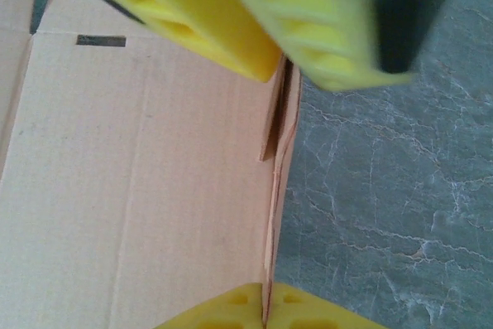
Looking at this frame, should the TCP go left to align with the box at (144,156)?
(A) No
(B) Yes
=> B
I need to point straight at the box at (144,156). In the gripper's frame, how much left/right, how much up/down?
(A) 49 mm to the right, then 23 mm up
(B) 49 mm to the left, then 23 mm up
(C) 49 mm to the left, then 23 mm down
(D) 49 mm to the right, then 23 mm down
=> B
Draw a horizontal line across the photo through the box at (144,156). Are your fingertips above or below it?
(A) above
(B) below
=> B
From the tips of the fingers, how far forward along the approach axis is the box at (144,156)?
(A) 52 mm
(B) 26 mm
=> A
